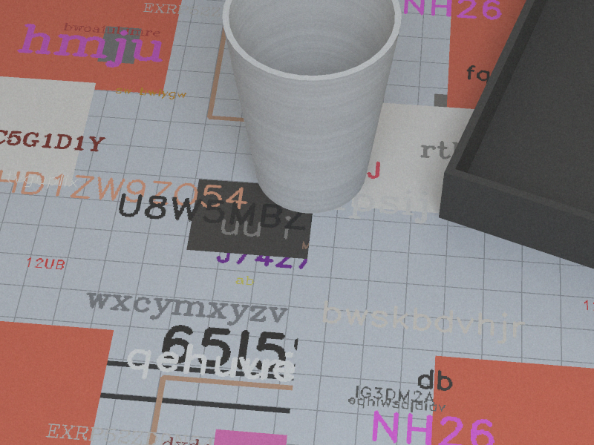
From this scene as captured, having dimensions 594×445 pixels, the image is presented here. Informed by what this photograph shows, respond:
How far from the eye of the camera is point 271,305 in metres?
0.715

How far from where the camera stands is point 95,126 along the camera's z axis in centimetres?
78.7

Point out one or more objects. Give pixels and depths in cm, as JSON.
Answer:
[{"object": "cup", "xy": [311, 113], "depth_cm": 67.3}]

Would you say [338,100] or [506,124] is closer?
[338,100]

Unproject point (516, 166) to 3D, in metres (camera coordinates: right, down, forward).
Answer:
(0.116, -0.030, 0.764)

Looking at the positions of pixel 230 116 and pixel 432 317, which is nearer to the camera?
pixel 432 317

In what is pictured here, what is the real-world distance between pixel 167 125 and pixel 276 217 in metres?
0.087

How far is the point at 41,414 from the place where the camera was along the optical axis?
2.227ft

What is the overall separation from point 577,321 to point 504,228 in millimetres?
61

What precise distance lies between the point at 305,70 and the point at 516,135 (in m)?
0.121

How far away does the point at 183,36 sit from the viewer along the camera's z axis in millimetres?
827

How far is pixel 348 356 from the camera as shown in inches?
27.45

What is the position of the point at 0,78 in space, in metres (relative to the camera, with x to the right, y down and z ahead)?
(-0.166, -0.081, 0.808)

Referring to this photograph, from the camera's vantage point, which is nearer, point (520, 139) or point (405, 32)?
point (520, 139)

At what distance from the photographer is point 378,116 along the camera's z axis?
71.4 cm

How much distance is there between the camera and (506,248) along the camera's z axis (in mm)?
735

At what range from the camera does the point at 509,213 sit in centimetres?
72.1

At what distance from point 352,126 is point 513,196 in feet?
0.291
